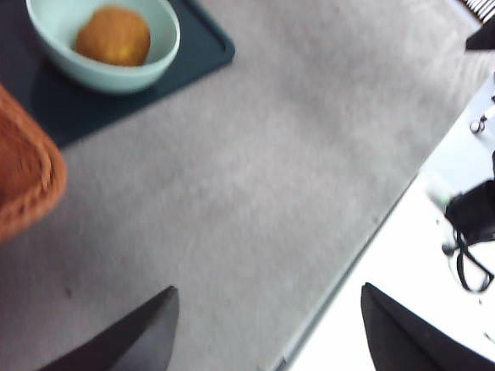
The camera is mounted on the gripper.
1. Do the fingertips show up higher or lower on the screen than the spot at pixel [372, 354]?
higher
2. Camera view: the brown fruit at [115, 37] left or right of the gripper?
left
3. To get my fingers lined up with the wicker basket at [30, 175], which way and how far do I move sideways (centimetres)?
left 15.7 centimetres
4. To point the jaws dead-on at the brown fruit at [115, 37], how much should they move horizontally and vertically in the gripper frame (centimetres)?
left 13.5 centimetres; up 8.8 centimetres
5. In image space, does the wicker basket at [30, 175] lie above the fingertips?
yes
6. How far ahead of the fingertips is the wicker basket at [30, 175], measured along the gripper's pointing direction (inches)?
5.3 inches
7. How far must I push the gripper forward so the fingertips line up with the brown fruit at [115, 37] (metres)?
0.255 metres
